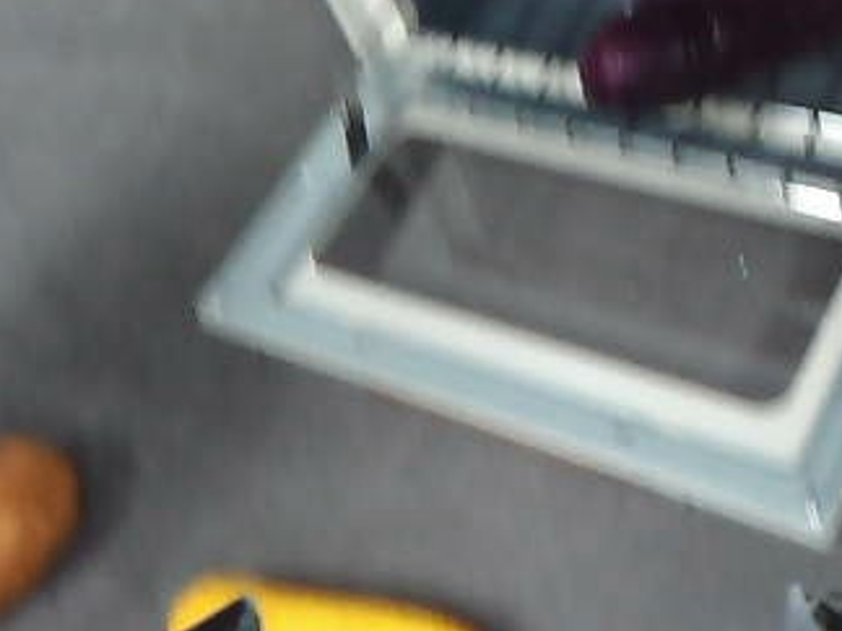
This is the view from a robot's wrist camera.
<question>Turning the picture 90 degrees anticlockwise into portrait, which half would hold the eggplant at (775,14), the top or bottom?</question>
<answer>top</answer>
<question>With x growing to the right, is centre_x minus the eggplant at (775,14)'s x less than zero?</question>
<answer>yes</answer>
